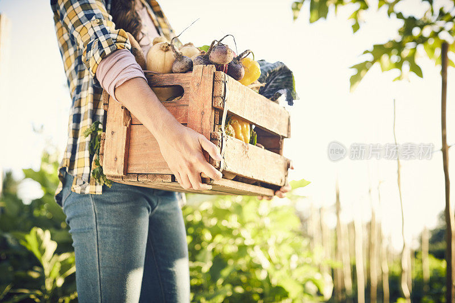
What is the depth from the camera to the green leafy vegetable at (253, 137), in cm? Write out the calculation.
Edges: (253, 129), (252, 144)
Actual size parallel to the image plane ≈ 5.2 cm
Size in pixels = √((253 − 252)² + (144 − 129)²) = 15 px
Focal length ≈ 330 px
Distance from the camera = focal length × actual size / size in pixels = 330 × 5.2 / 15 = 114.4 cm
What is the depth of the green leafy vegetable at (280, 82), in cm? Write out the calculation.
Edges: (257, 60), (292, 105)
Actual size parallel to the image plane ≈ 20.7 cm
Size in pixels = √((292 − 257)² + (105 − 60)²) = 57 px
Distance from the camera = focal length × actual size / size in pixels = 330 × 20.7 / 57 = 119.8 cm
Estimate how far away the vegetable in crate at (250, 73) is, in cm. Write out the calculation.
Edges: (247, 57), (247, 85)
Actual size parallel to the image plane ≈ 9.0 cm
Size in pixels = 85 − 57 = 28 px
Distance from the camera = focal length × actual size / size in pixels = 330 × 9.0 / 28 = 106.1 cm
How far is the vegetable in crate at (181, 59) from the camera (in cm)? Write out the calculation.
Edges: (178, 35), (180, 73)
Actual size parallel to the image plane ≈ 10.6 cm
Size in pixels = √((180 − 178)² + (73 − 35)²) = 38 px
Distance from the camera = focal length × actual size / size in pixels = 330 × 10.6 / 38 = 92.1 cm
